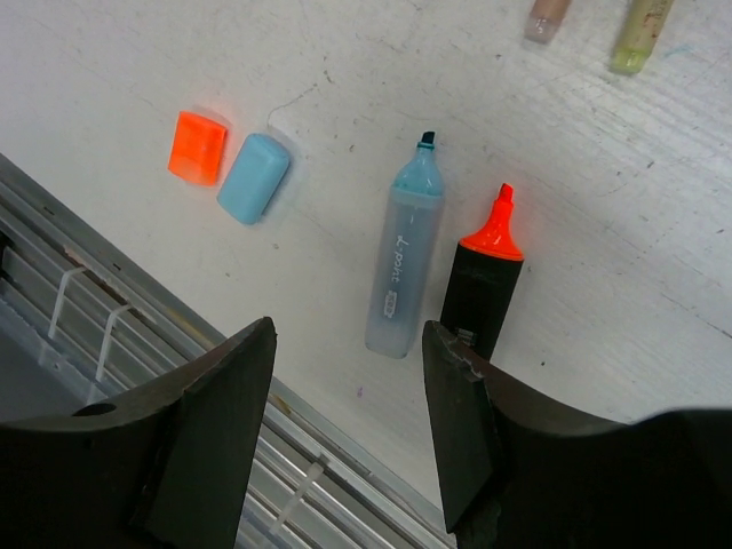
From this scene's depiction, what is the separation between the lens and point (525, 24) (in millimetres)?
167

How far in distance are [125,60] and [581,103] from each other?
0.759ft

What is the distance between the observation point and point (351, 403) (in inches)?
9.57

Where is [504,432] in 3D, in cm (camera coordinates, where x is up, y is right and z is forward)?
(-2.2, 2.0, 6.6)

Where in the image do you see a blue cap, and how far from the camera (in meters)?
(254, 177), 0.209 meters

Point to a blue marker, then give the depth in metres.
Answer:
[406, 263], 0.196 metres

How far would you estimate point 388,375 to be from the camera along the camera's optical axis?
23.0 centimetres

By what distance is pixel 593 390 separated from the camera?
0.635 ft

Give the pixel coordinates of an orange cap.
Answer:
[198, 146]

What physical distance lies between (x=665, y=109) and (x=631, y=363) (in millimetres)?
99

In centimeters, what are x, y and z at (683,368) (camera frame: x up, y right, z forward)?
(-3.5, 12.7, 17.8)

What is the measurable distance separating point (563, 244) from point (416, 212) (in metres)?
0.061

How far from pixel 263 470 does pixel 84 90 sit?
25.5cm

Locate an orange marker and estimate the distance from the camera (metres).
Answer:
[486, 275], 0.183 metres

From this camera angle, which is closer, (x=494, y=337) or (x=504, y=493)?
(x=504, y=493)

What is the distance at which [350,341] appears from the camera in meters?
0.233

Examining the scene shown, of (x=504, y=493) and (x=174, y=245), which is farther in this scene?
(x=174, y=245)

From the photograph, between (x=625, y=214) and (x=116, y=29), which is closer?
(x=625, y=214)

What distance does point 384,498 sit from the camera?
260mm

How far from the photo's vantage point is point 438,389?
12.0 centimetres

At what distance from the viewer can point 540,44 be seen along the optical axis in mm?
168
